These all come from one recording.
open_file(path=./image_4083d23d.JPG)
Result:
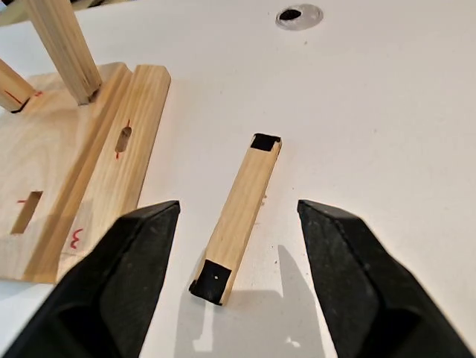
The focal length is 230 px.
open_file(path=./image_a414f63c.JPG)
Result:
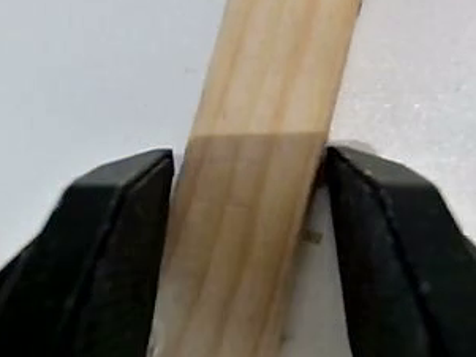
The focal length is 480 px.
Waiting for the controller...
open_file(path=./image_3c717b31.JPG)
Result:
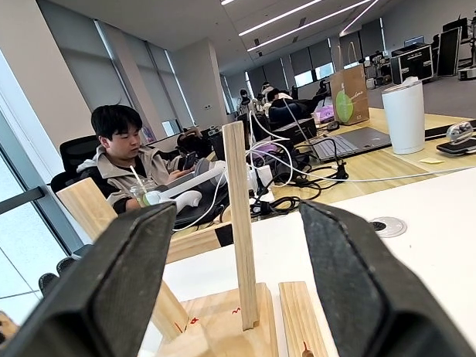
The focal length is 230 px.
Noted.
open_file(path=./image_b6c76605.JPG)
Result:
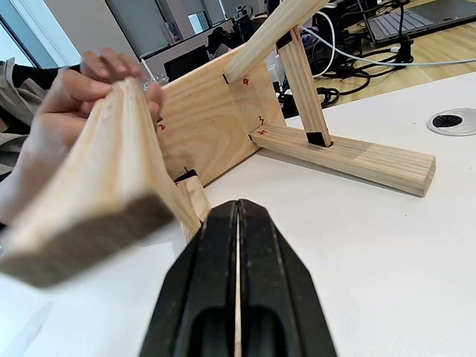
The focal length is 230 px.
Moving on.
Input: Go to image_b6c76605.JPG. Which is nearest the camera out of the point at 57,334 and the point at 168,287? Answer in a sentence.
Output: Out of the point at 57,334 and the point at 168,287, closest to the camera is the point at 168,287.
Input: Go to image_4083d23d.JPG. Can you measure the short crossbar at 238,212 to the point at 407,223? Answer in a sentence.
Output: distance from the short crossbar at 238,212 to the point at 407,223 is roughly 112 mm
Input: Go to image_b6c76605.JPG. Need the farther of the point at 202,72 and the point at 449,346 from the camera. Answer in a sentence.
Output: Comparing the point at 449,346 and the point at 202,72, the more distant object is the point at 202,72.
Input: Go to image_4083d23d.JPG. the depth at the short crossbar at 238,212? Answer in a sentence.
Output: The range from the camera to the short crossbar at 238,212 is 164 mm.
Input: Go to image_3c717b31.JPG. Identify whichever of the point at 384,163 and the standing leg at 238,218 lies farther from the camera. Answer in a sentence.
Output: Of the point at 384,163 and the standing leg at 238,218, the one with the larger depth is the point at 384,163.
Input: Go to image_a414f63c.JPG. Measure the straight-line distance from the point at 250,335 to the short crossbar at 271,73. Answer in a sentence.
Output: Measured point to point, the point at 250,335 and the short crossbar at 271,73 are 48 mm apart.
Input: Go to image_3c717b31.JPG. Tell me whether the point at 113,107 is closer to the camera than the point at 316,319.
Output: No
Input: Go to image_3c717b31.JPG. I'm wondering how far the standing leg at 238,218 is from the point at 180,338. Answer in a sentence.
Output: The point at 180,338 and the standing leg at 238,218 sit about 167 mm from each other.
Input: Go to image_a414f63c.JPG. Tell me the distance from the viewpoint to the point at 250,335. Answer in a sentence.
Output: Relative to the camera, the point at 250,335 sits at a depth of 88 mm.
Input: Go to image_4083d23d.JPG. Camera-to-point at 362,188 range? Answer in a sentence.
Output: The point at 362,188 is at a depth of 165 mm.
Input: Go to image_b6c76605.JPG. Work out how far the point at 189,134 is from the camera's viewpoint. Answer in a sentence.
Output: Measured from the camera, the point at 189,134 is 296 mm away.
